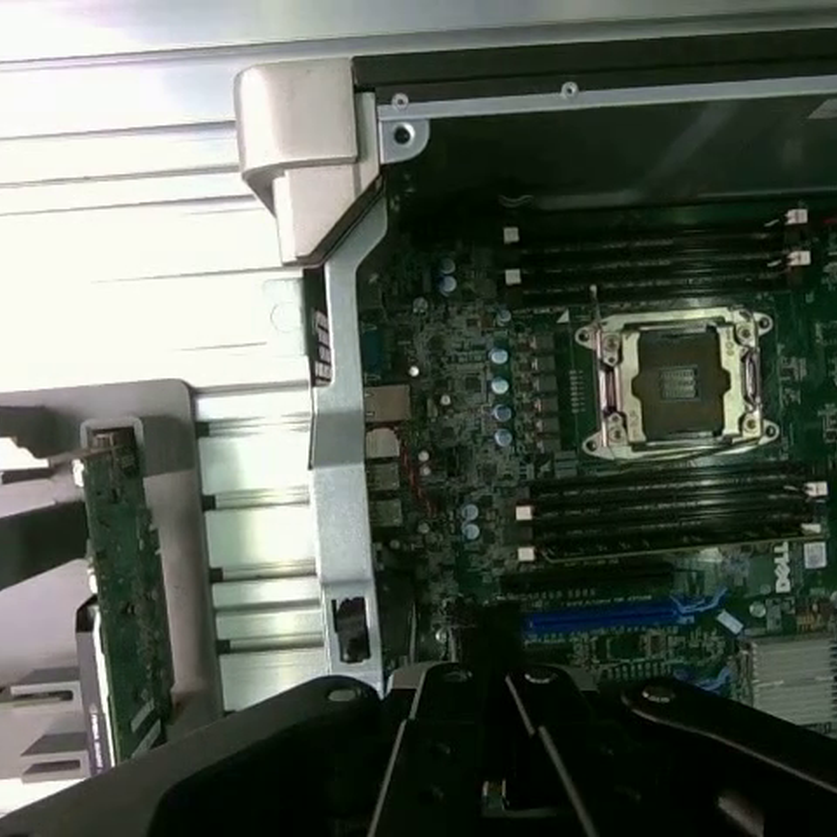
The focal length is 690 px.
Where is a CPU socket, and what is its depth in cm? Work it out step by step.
Location: (677, 370)
Edges: (598, 388), (758, 378)
Apparent size = √((758 − 598)² + (388 − 378)²) = 160 px
Physical size ≈ 8.3 cm
Depth = focal length × physical size ÷ apparent size = 690 × 8.3 ÷ 160 = 35.8 cm
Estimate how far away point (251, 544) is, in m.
0.370
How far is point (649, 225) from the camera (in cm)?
34.8
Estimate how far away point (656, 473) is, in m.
0.351
